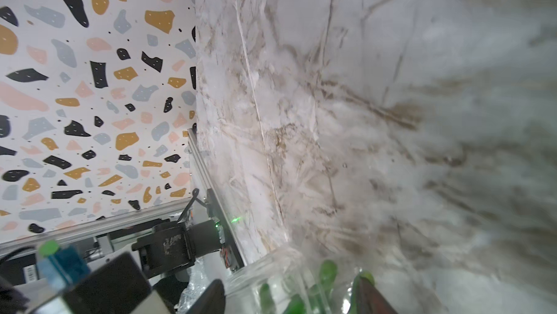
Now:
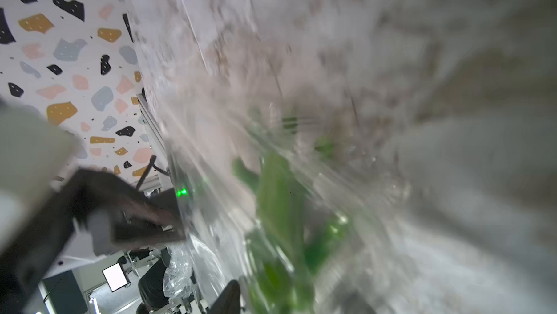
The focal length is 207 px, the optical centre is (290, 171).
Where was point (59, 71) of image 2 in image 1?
[133, 108]
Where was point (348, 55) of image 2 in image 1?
[400, 196]
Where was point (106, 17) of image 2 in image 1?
[177, 69]
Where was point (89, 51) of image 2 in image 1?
[158, 94]
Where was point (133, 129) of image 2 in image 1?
[178, 157]
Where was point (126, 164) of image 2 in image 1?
[167, 186]
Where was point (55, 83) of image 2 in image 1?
[127, 117]
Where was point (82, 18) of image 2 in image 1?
[159, 70]
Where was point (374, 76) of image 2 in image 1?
[421, 221]
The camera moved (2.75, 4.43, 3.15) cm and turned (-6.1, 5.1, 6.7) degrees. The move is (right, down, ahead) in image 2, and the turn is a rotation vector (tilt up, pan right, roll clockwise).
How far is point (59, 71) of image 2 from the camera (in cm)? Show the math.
In image 1: (133, 108)
Lens distortion: small, but non-square pixels can throw off triangulation
Depth ≈ 41.5 cm
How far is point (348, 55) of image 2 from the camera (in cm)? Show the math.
In image 1: (400, 196)
Lens distortion: small, but non-square pixels can throw off triangulation
Depth ≈ 9.8 cm
